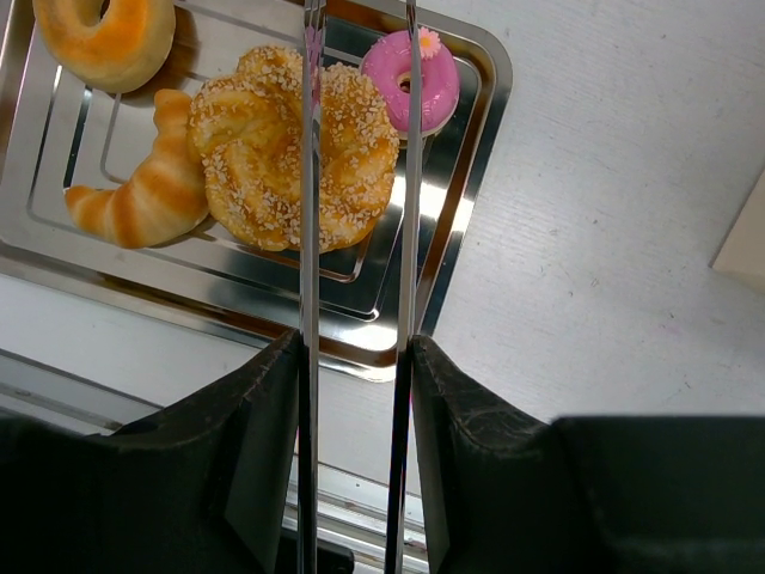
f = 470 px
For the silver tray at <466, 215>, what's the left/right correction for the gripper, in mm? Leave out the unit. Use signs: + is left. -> -71
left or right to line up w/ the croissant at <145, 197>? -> left
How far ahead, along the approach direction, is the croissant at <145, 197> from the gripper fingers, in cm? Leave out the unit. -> 15.2
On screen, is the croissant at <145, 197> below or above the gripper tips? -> above
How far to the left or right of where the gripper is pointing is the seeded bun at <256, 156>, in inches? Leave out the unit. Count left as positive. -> 2.5
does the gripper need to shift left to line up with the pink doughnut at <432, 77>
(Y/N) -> N
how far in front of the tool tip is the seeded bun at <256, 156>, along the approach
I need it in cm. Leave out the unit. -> 14.9
